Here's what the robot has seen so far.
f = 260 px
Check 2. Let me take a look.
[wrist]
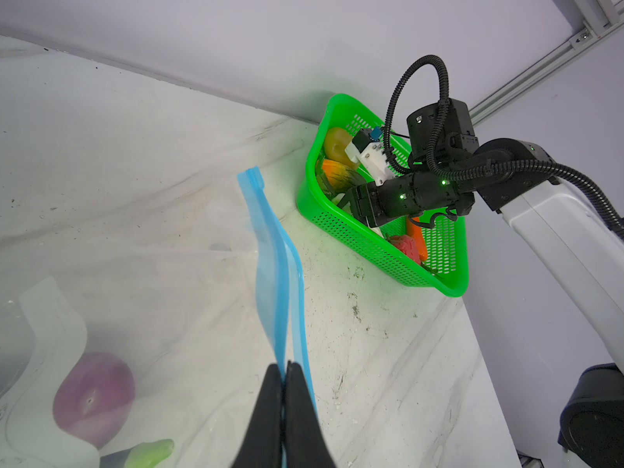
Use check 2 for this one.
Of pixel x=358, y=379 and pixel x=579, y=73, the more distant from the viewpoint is pixel x=579, y=73.
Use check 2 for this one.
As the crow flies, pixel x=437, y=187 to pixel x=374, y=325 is 9.8 in.
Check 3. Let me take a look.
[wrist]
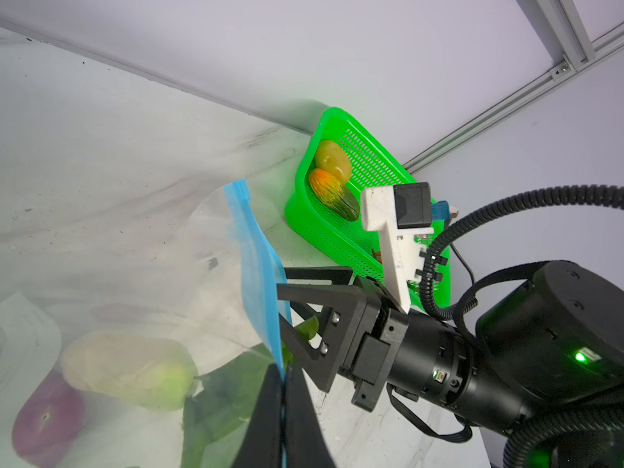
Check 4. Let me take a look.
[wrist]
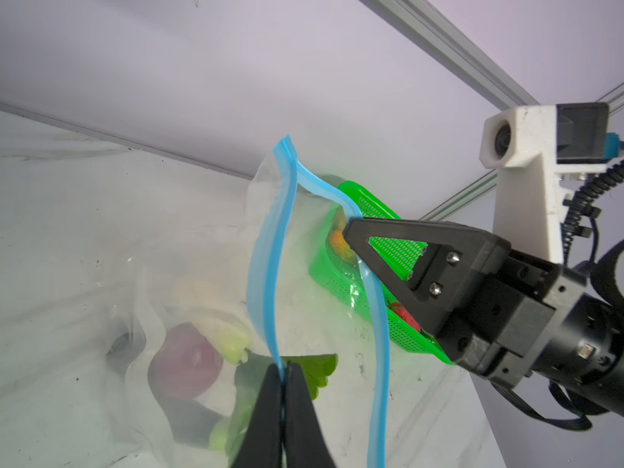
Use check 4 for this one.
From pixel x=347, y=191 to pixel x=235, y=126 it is 11.1 in.
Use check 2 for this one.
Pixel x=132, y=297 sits 11.3 in from the camera.
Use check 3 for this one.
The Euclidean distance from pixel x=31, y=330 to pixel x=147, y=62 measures 15.0 in.
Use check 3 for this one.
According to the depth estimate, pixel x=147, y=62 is 15.5 in from the camera.
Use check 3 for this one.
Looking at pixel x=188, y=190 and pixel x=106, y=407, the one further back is pixel x=188, y=190.
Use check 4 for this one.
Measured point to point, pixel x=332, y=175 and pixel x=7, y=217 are 23.3 in apart.
